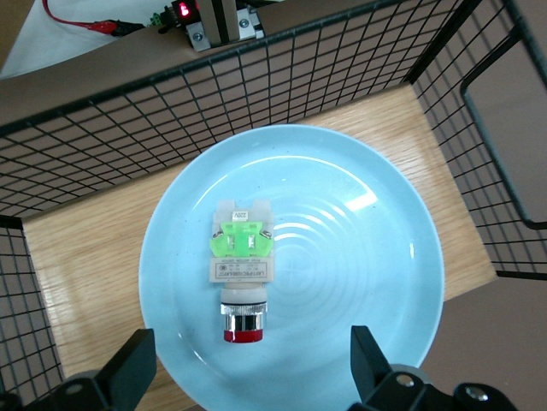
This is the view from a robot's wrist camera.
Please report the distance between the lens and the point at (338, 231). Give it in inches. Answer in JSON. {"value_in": 8.7}
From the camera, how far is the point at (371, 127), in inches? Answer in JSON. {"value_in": 9.2}
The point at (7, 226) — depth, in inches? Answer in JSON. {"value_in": 8.4}
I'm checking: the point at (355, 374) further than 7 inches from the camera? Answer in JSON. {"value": false}
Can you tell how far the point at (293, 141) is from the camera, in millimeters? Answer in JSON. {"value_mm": 216}
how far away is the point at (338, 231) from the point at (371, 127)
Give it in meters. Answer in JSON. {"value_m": 0.078}
